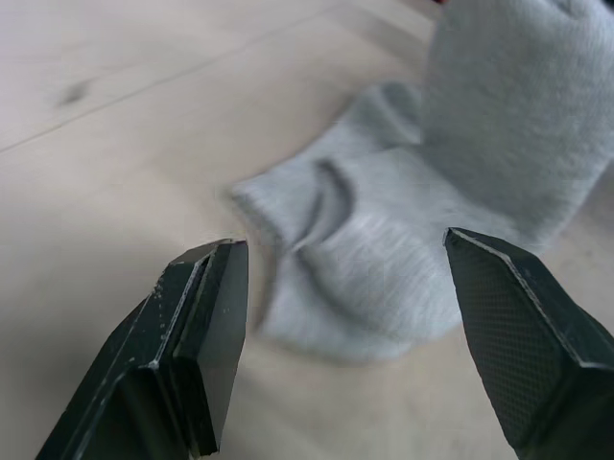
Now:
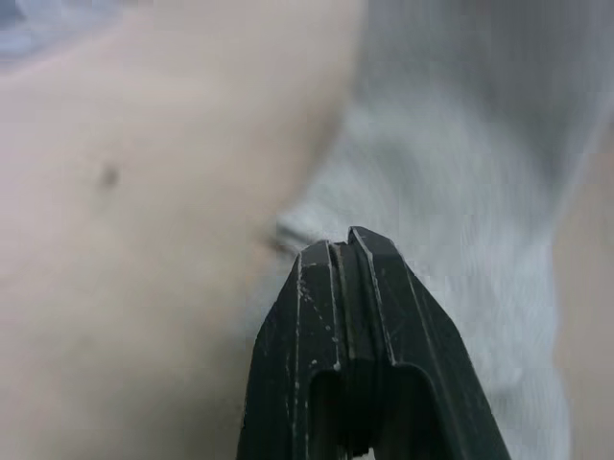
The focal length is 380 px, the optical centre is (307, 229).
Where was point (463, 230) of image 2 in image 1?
[439, 272]
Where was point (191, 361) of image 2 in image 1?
hidden
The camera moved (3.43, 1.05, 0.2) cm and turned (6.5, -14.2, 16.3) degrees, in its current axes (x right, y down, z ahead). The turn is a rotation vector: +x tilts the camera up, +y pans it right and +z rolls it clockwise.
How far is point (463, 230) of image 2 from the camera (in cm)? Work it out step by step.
In image 1: (439, 272)
Lens distortion: small
Corrected for the turn = (439, 272) rotated by (-6.5, 14.2, -16.3) degrees = (574, 265)
Parallax in x = 574 − 463 = 111 px
Pixels from centre = 574 − 307 = 267 px
Depth = (focal length × move right − pixels from centre × move ahead) / parallax = (380 × 3.43 − 267 × 0.2) / 111 = (1303.4 − 53.4) / 111 = 1250 / 111 = 11.3 cm
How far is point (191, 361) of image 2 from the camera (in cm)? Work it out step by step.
In image 1: hidden, so can't triangulate
Depth by eye ≈ 11.8 cm
